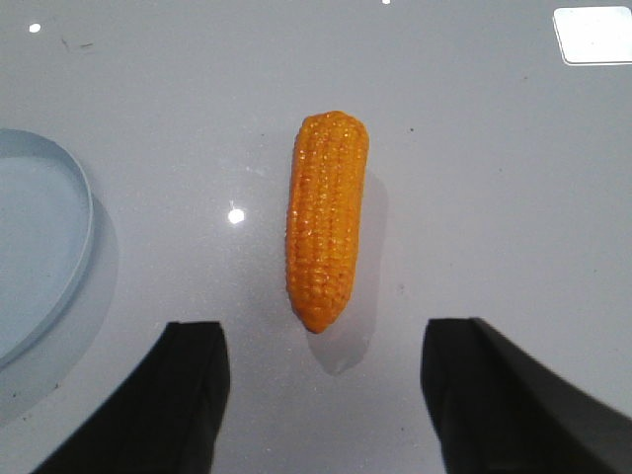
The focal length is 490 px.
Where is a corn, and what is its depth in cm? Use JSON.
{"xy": [327, 217], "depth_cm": 26.4}
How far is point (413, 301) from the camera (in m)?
0.281
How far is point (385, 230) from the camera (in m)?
0.304
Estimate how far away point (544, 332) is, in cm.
26.7
